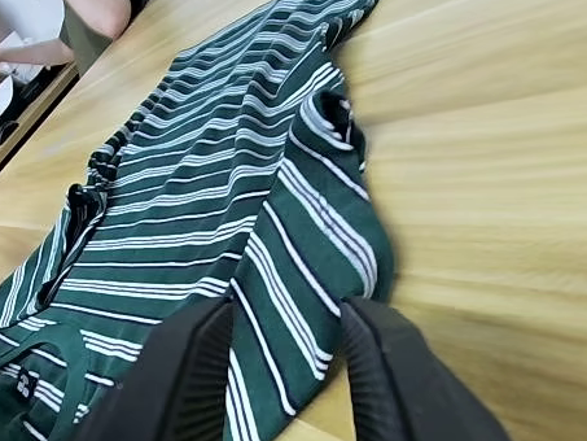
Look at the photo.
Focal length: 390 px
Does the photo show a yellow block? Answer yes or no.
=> No.
What's the as-the-crow-flies distance from the surface at [20, 165] to the surface at [126, 222] in cm? Digits only.
=> 60.3
Can you see the shirt? Answer yes or no.
=> Yes.
